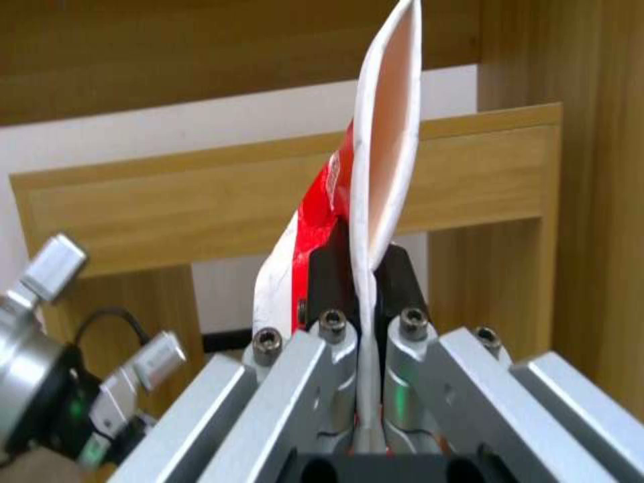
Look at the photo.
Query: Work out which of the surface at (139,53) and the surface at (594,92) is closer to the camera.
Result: the surface at (594,92)
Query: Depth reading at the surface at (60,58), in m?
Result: 0.638 m
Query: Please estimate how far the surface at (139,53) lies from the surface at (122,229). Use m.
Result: 0.423 m
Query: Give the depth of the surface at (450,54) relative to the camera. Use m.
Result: 0.662 m
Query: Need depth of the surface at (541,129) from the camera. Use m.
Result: 0.341 m
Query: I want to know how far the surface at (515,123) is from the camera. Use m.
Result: 0.340 m
